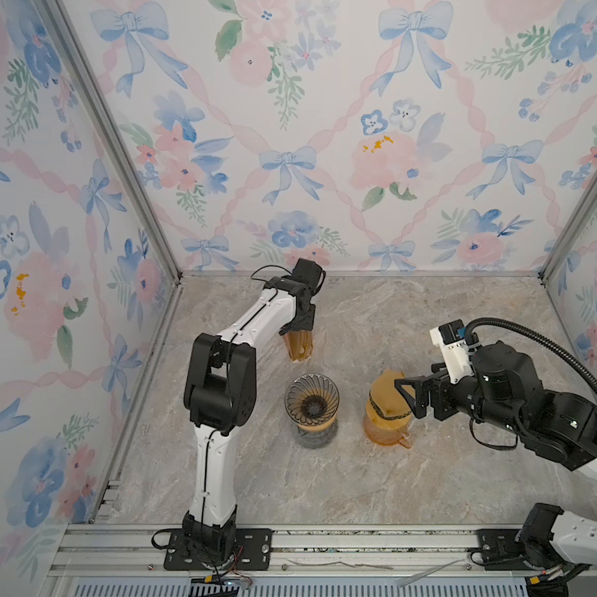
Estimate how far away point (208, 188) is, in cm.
105.4
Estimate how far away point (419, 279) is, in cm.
124.7
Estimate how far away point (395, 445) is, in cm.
88.7
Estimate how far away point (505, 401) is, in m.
0.506
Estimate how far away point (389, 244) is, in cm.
121.0
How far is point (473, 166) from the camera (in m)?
1.017
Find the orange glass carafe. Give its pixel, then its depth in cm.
(389, 436), 90.0 cm
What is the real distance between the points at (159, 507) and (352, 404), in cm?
47.1
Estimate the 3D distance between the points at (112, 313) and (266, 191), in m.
0.496
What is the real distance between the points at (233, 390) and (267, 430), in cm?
38.7
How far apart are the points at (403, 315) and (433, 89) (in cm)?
58.0
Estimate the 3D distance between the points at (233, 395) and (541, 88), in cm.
92.4
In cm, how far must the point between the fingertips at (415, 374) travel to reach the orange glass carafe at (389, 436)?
27.1
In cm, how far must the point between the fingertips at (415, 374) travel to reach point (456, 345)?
13.2
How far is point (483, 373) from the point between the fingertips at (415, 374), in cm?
20.5
